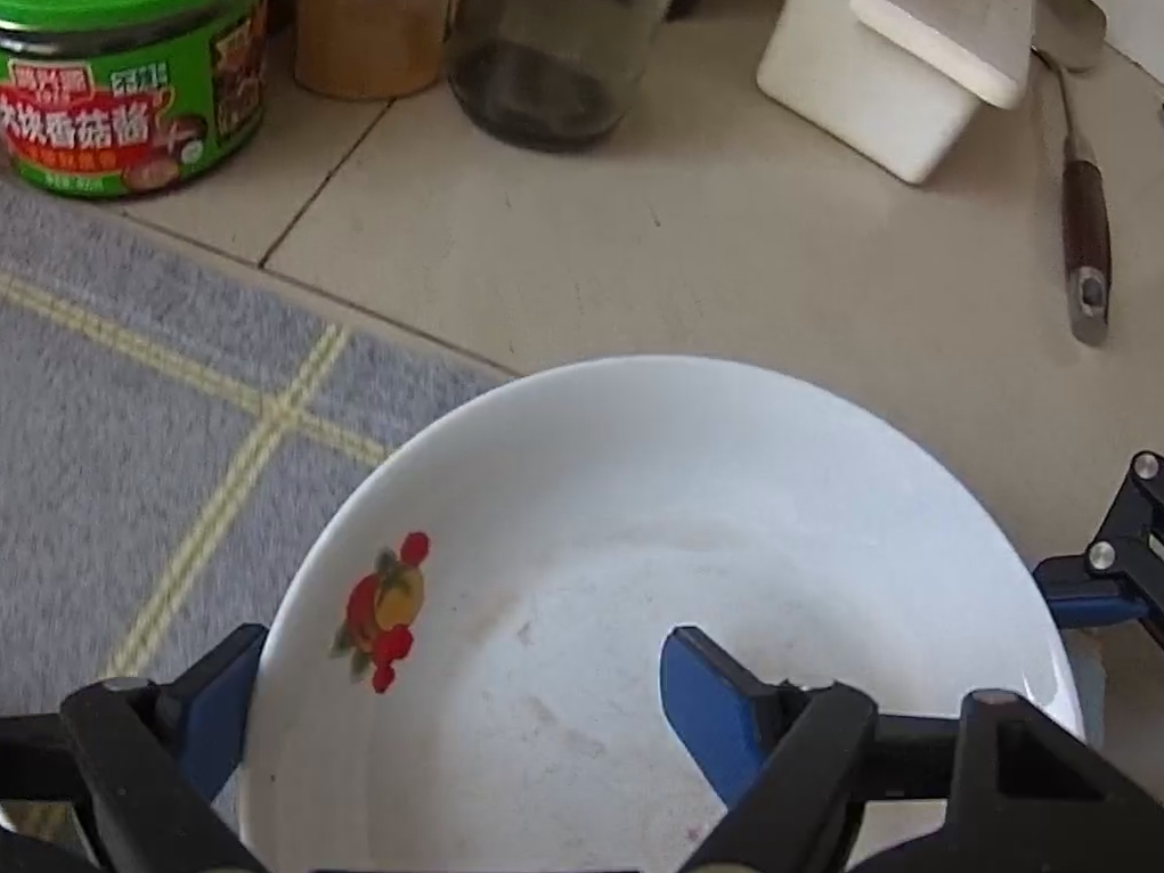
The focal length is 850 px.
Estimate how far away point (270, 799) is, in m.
0.122
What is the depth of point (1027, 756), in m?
0.079
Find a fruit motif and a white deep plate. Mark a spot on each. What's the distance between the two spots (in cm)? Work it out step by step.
Fruit motif: at (385, 602), depth: about 14.8 cm
White deep plate: at (595, 510), depth: about 17.0 cm
Difference across the image: about 4.2 cm
Depth difference = 17.0 - 14.8 = 2.2 cm
Straight-line distance = sqrt(difference across the image^2 + depth difference^2) = sqrt(4.2^2 + 2.2^2) = 4.7 cm
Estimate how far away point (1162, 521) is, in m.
0.159
